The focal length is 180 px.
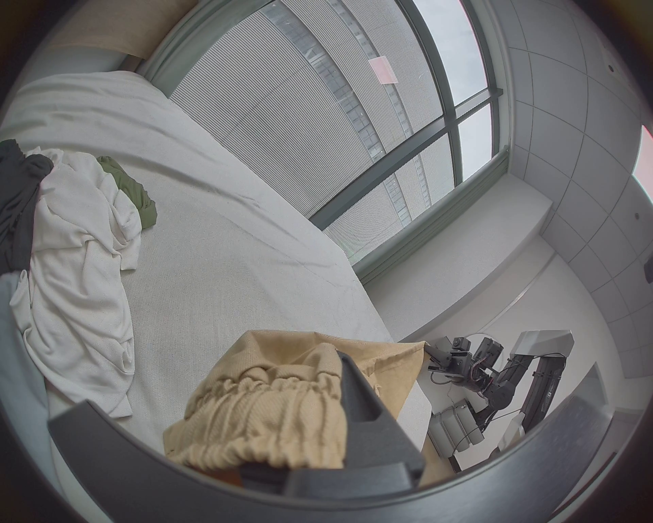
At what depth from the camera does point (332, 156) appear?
3.957 ft

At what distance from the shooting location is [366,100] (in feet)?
3.15

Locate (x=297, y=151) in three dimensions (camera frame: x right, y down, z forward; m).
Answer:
(-0.199, -0.764, 1.087)

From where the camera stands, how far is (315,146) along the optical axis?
1.11m

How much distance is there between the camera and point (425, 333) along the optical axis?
2051 mm

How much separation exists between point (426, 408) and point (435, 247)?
1.75 meters

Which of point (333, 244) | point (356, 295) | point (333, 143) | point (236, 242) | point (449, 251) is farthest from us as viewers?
point (449, 251)

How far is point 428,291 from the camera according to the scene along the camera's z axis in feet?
5.97

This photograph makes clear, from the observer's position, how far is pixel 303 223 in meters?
1.06

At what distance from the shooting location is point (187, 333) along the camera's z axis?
0.596 feet

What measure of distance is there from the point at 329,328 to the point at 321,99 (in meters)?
1.30

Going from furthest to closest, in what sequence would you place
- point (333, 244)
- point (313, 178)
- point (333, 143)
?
point (333, 244) → point (313, 178) → point (333, 143)

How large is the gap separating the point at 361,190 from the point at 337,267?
2.336ft

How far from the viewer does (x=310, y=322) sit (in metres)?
0.44

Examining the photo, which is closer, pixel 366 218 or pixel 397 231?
pixel 366 218

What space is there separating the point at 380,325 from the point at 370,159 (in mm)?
1273

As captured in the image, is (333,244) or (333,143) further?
(333,244)

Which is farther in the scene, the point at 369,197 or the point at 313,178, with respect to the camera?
the point at 369,197

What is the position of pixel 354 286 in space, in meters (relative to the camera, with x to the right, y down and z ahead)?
(0.180, 0.157, 1.100)

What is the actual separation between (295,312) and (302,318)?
0.03m

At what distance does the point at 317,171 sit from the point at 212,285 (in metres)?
1.23

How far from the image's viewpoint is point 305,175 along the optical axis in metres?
1.24

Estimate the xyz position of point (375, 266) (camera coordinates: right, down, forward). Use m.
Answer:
(0.552, 0.057, 1.924)
